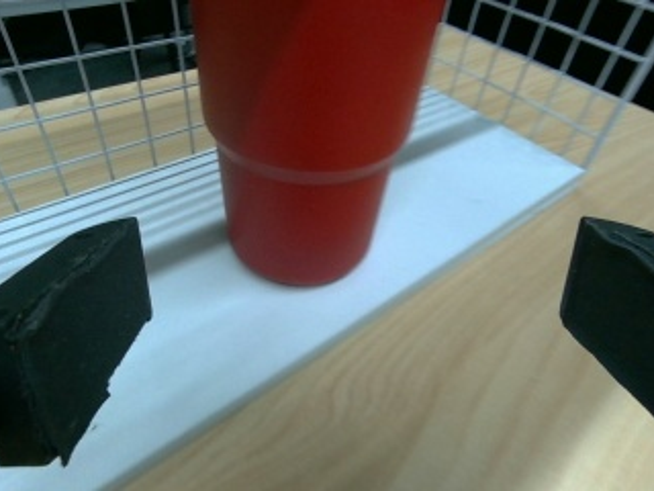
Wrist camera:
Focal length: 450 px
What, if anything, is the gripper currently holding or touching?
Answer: Nothing; the jaws are open
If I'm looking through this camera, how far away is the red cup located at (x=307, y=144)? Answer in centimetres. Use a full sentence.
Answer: Looking through the camera, the red cup located at (x=307, y=144) is about 14.5cm away.
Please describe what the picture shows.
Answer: Two black gripper jaws are open on either side of the view, with a red cup-like container standing on a white board in front of a wire grid, on a wood-grain surface.
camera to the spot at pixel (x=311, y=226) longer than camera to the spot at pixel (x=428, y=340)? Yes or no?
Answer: no
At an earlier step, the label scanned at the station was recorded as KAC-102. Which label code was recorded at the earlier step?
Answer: KAC-102
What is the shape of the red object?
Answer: Roughly cylindrical, narrower toward the base
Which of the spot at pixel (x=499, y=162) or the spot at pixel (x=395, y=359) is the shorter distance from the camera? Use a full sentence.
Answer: Depth-wise, of the spot at pixel (x=499, y=162) and the spot at pixel (x=395, y=359), the nearer is the spot at pixel (x=395, y=359).
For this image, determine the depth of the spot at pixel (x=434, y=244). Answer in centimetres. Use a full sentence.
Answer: The distance between the camera and the spot at pixel (x=434, y=244) comes out to 23.8cm.
